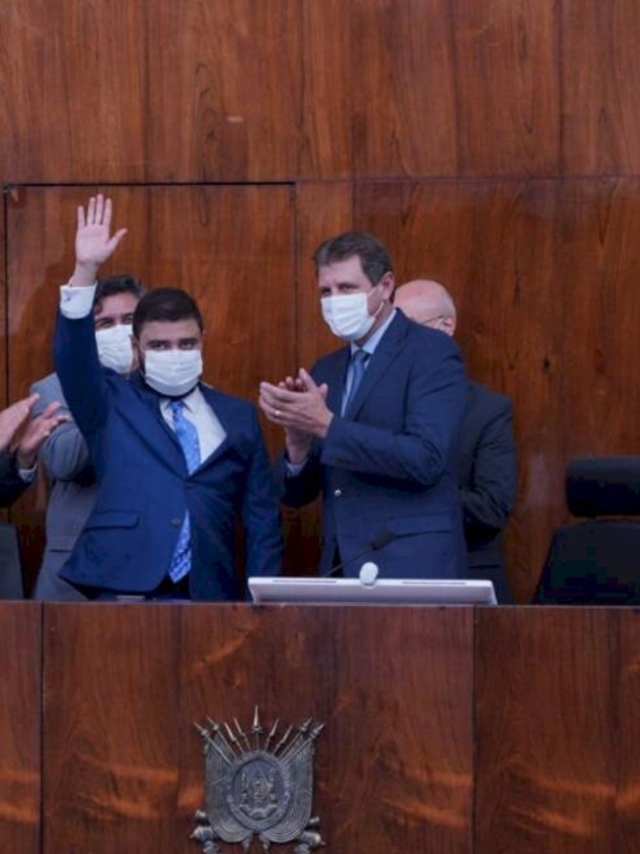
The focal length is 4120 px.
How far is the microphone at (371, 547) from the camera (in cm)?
778.6
